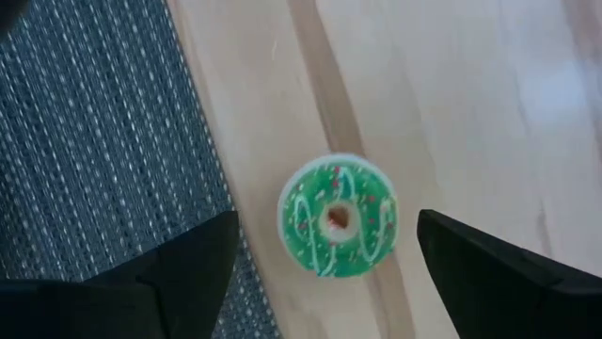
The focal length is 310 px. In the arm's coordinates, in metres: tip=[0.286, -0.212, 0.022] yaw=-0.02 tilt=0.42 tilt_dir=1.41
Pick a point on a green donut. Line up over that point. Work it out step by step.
Green donut: pixel (337, 202)
Going straight down, the gripper lands at: (327, 223)
Gap right in the picture ≈ 0.003 m
Gap up in the picture ≈ 0.008 m
Picture right, in the arm's axes = (cos(yaw), sin(yaw)) = (cos(-0.02), sin(-0.02)) = (1.000, -0.020)
Picture up, in the arm's axes = (-sin(yaw), cos(yaw)) = (0.020, 1.000)
Move = gap right × picture right + gap up × picture up = 0.003 × (1.000, -0.020) + 0.008 × (0.020, 1.000) = (0.003, 0.008) m
Target = tip + move = (0.286, -0.212) + (0.003, 0.008) = (0.289, -0.204) m
Distance to move = √(0.003² + 0.008²) = 0.009 m
Lined up to begin with (within 0.02 m)? 0.009 < 0.02, so yes
